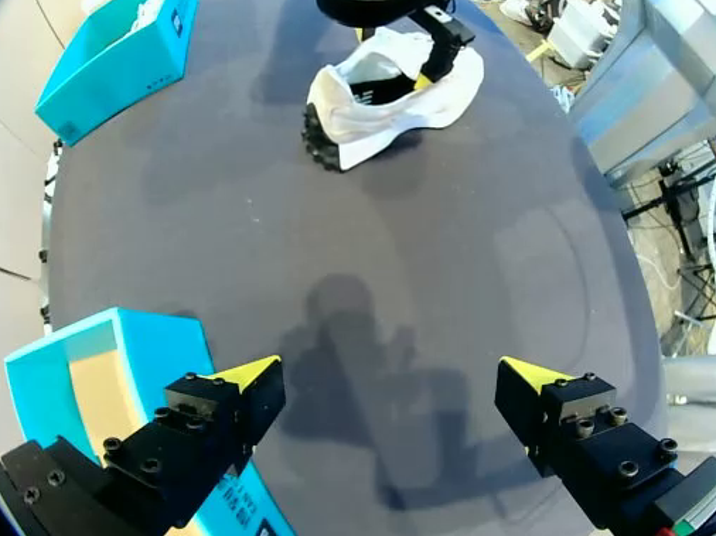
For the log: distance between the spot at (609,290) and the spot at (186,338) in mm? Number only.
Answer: 552
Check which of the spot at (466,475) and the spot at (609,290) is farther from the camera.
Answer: spot at (609,290)
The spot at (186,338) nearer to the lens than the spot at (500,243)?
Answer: Yes
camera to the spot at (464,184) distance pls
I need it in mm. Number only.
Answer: 351
